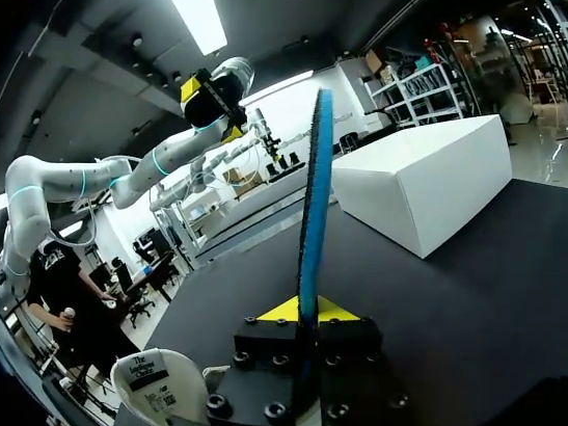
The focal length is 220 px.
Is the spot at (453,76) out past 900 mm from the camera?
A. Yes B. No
A. Yes
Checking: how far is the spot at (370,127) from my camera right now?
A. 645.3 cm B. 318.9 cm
B. 318.9 cm
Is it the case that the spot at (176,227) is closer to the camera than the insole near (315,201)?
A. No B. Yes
A. No
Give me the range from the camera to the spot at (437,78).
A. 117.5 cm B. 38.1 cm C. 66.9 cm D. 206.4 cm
D. 206.4 cm
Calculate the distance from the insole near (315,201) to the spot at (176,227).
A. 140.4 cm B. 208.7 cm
B. 208.7 cm
